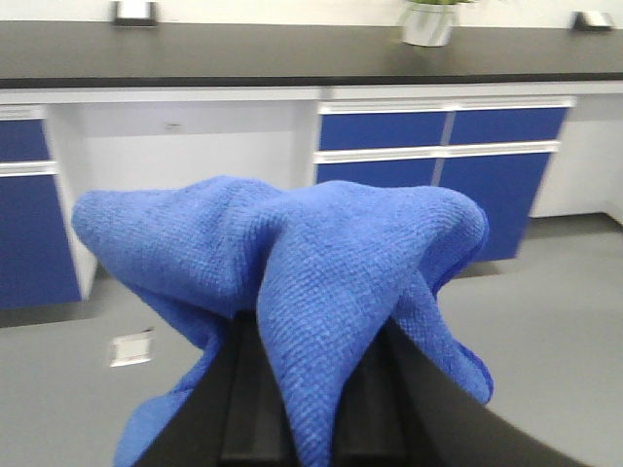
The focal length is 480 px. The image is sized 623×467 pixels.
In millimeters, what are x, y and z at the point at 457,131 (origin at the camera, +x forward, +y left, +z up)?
(1432, -433, 251)

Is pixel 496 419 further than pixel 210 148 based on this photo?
No

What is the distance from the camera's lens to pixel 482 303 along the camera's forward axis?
5.460ft

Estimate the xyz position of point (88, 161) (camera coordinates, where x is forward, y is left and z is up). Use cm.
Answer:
(159.3, 72.8, 18.3)

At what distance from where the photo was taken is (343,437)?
0.077 m

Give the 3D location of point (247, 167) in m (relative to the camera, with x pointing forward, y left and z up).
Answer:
(1.726, 0.225, 0.175)

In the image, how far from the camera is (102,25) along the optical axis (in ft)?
5.369

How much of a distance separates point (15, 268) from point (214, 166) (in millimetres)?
674

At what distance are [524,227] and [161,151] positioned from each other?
1274 millimetres

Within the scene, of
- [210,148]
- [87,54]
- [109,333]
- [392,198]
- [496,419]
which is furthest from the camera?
[210,148]

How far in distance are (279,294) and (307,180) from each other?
4.647 feet

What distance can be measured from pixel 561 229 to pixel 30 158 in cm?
201.8

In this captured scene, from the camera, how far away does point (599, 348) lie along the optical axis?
1500 millimetres

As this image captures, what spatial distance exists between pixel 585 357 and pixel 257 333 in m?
1.652

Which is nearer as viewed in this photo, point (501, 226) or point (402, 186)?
point (402, 186)

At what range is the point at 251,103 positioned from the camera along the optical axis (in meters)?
1.609

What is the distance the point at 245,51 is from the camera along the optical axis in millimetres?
1435

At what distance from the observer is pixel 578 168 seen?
2.069 meters

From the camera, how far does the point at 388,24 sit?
1.936 meters

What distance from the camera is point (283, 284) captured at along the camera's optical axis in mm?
94

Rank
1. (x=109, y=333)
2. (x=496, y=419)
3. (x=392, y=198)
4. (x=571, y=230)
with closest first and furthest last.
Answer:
1. (x=496, y=419)
2. (x=392, y=198)
3. (x=109, y=333)
4. (x=571, y=230)

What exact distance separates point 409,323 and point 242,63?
129.6 cm

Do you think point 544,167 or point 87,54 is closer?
point 87,54
